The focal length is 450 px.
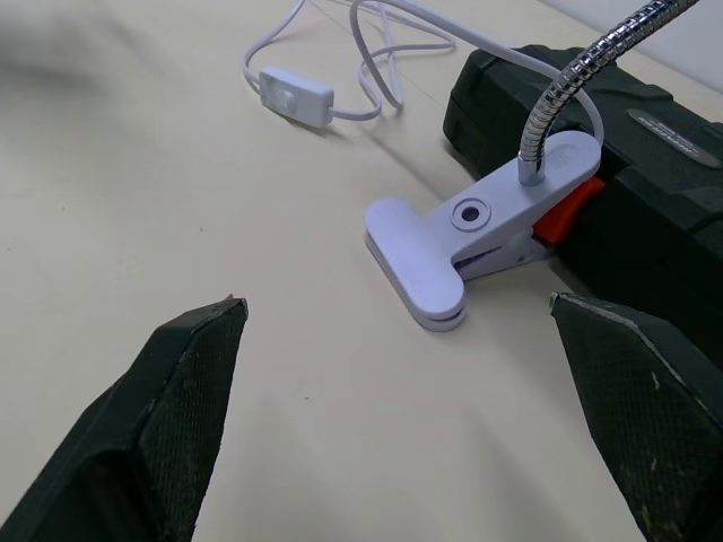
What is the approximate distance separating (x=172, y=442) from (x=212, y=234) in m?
0.16

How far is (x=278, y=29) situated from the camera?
1.288 ft

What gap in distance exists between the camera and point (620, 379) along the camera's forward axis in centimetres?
7.5

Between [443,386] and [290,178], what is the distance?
0.477 feet

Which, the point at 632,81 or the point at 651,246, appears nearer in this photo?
the point at 651,246

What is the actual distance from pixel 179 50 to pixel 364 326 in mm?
279

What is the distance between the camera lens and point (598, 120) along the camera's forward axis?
0.20 m

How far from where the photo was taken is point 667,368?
0.07 metres

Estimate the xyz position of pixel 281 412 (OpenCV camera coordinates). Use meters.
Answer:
(-0.026, 0.050, 0.156)

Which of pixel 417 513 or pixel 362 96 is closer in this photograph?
pixel 417 513

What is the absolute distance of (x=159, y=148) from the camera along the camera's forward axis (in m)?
0.25

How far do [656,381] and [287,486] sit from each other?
0.11m

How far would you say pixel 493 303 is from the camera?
21.6 centimetres

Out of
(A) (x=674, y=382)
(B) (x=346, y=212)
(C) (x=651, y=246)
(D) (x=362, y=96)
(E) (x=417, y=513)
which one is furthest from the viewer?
(D) (x=362, y=96)

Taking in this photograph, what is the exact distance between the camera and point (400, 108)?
0.34 meters

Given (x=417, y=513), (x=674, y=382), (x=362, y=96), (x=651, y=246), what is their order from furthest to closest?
(x=362, y=96), (x=651, y=246), (x=417, y=513), (x=674, y=382)

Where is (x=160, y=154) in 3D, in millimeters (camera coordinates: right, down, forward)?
(-110, -66, 251)

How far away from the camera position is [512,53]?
200mm

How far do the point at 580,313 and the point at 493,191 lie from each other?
0.13m

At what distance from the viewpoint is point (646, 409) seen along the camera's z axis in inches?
2.68

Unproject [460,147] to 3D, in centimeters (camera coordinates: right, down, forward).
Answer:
(6.8, -8.0, 28.9)

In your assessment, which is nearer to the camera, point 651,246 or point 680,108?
point 651,246

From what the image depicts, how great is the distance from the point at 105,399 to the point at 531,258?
0.712ft
